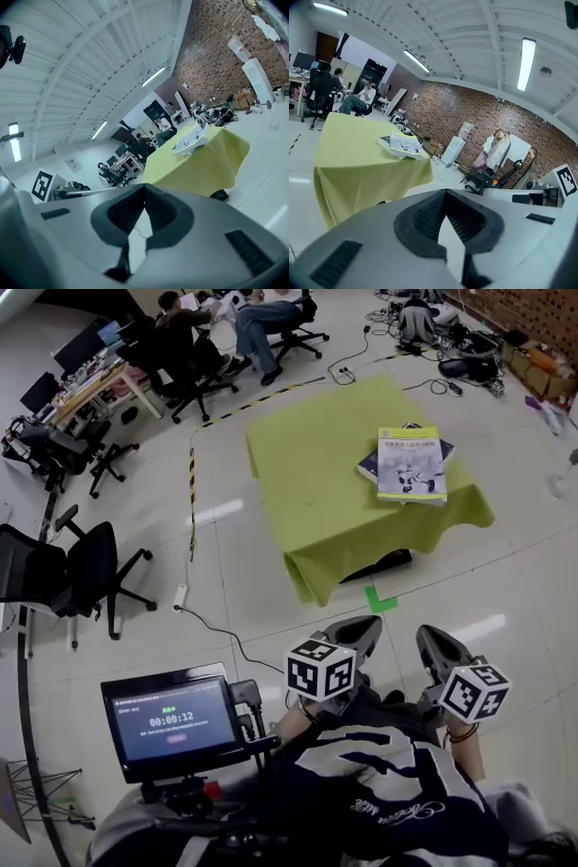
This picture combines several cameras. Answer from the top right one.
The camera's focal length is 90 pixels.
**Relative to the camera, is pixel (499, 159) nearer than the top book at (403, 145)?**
nope

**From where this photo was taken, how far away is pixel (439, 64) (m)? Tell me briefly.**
Close to 2.80 m.

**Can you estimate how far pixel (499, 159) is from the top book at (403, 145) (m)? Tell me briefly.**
My estimate is 1.81 m.

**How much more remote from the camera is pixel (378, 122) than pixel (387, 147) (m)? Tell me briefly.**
Looks like 0.33 m.

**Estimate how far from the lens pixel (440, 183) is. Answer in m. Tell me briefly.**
I'd estimate 1.63 m.

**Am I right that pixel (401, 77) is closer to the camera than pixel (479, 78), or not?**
nope

